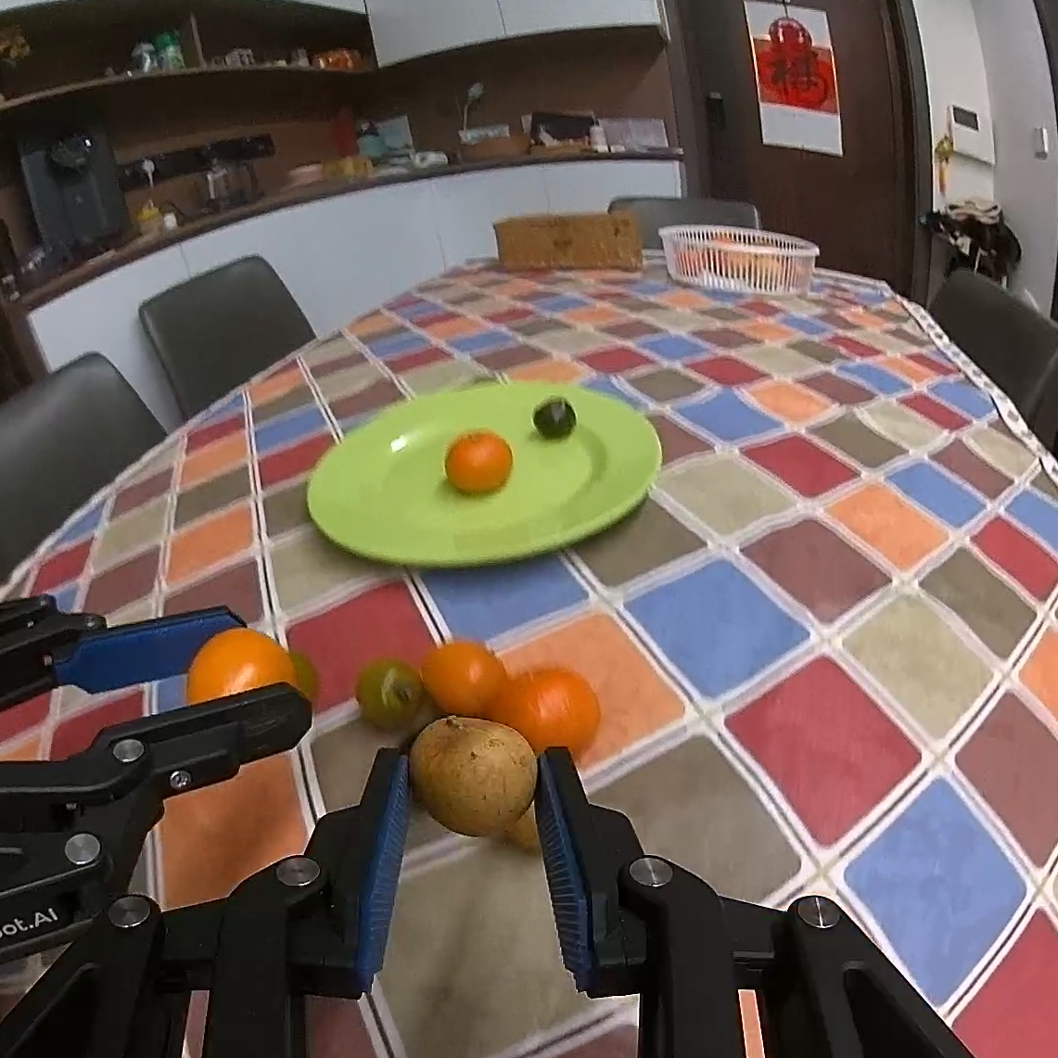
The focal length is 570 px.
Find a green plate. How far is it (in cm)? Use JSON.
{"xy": [383, 501], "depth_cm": 34.7}
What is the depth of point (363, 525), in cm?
31.3
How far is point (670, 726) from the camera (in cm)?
20.7
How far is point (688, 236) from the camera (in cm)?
77.3
